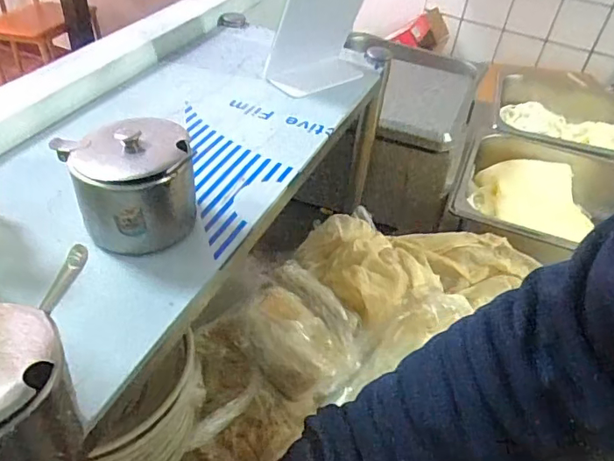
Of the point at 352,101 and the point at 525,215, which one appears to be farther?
the point at 525,215

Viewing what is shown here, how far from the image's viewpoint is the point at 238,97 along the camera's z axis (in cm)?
57.9

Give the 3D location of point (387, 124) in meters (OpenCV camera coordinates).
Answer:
(0.113, -0.149, 0.738)

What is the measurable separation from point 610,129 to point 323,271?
0.730 m

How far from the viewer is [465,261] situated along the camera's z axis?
2.418 feet

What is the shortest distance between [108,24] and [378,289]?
232.3 centimetres

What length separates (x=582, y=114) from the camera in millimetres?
1077

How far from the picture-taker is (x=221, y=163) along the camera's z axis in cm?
48.9

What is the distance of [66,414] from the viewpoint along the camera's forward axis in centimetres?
27.9

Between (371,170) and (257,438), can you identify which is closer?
(257,438)

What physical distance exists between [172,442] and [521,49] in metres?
1.682

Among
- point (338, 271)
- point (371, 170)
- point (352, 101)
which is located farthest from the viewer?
point (371, 170)

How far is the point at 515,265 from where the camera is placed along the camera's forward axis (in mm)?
732

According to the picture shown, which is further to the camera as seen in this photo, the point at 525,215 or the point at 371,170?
the point at 525,215

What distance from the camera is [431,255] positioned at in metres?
0.739

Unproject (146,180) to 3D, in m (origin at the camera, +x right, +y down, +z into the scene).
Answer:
(-0.106, -0.033, 0.349)

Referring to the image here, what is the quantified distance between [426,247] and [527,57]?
1.273m

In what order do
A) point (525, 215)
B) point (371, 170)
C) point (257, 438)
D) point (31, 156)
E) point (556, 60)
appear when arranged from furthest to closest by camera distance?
point (556, 60) → point (525, 215) → point (371, 170) → point (257, 438) → point (31, 156)

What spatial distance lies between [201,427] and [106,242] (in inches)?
8.11

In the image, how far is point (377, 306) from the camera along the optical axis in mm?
628

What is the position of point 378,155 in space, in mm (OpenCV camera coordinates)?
(106, -111, 782)

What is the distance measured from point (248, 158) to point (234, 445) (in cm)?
29.1

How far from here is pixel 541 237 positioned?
0.725m
